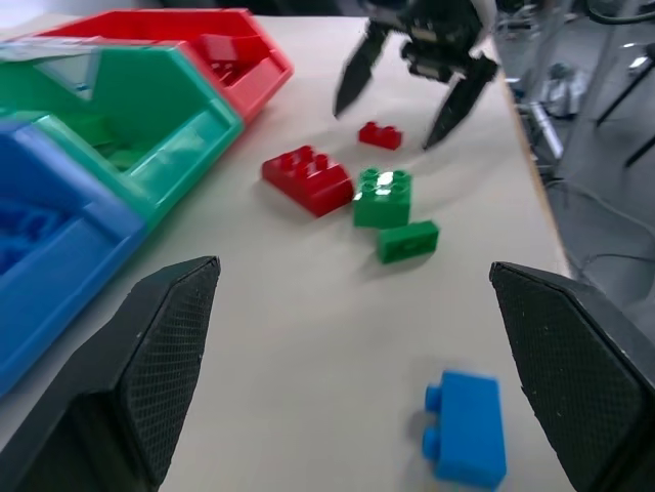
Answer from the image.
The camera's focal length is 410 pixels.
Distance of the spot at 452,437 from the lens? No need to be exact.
13cm
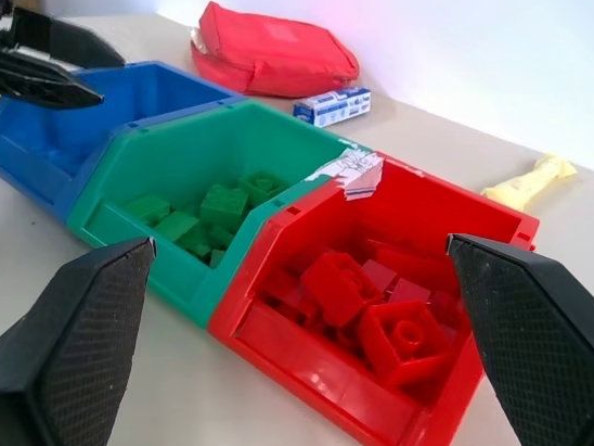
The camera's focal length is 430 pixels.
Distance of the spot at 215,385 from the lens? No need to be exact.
22cm
